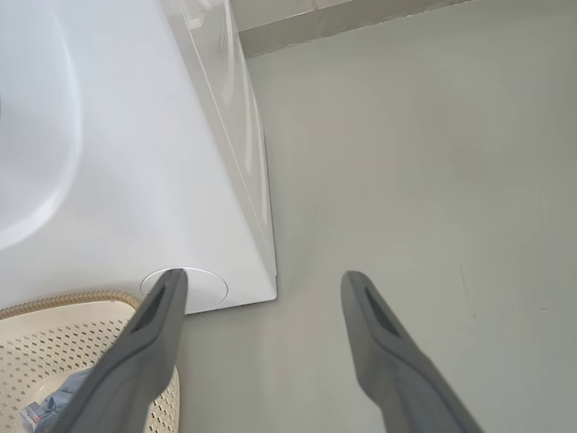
Depth of point <209, 172> from the viewer? approximately 0.327 m
Please report the distance between the lens and point <168, 301>. approximately 0.085 m
What distance separates point <555, 227> from point <422, 13>? approximately 0.618 m
What's the spatial distance between point <162, 8> and point <209, 172>? approximately 0.133 m
